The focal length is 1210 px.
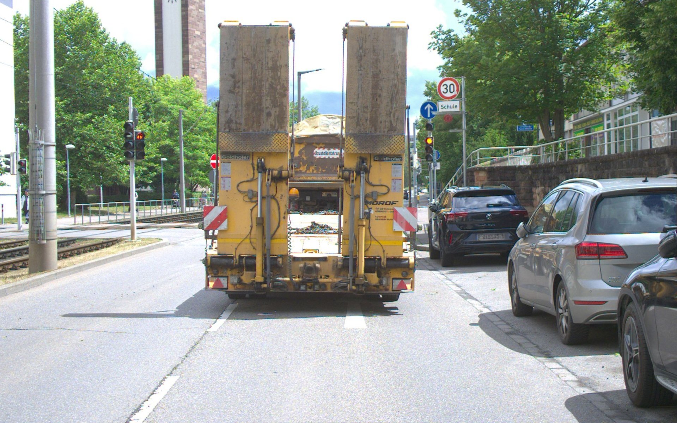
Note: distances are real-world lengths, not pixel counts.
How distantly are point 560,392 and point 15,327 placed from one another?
6.61m

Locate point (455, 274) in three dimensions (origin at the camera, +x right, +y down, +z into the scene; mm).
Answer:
(2152, 1204, 21759)

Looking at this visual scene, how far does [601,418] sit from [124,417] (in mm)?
3223

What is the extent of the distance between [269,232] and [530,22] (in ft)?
72.0

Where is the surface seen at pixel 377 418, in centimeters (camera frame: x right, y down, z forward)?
(28, 142, 818)

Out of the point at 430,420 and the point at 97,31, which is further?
the point at 97,31

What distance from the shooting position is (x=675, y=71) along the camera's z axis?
945 inches

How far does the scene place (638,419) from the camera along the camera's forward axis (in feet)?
26.7

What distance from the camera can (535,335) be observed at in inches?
504

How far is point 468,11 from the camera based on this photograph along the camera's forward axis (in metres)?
34.0

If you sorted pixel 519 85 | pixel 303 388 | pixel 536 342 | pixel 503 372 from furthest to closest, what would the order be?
1. pixel 519 85
2. pixel 536 342
3. pixel 503 372
4. pixel 303 388

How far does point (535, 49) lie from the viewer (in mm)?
32977

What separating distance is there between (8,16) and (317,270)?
169 ft

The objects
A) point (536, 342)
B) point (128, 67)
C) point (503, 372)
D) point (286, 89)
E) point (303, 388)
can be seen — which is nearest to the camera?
point (303, 388)

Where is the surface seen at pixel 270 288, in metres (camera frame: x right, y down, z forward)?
(-0.77, 0.95, 14.15)

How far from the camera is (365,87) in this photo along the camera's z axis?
14185 mm

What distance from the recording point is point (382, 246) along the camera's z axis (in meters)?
14.3

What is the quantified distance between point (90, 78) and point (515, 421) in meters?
69.7

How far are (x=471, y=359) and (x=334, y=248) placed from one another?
425cm

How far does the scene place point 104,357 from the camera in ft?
35.9

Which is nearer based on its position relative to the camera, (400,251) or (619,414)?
(619,414)

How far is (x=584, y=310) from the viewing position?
11.0m

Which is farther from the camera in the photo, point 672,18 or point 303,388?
point 672,18
